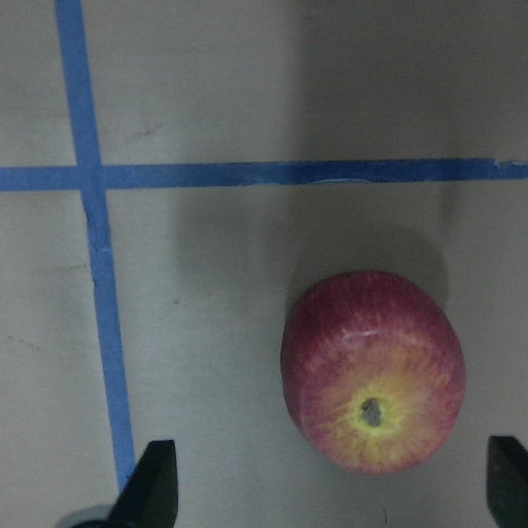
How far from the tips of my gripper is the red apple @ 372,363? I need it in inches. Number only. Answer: 1.5
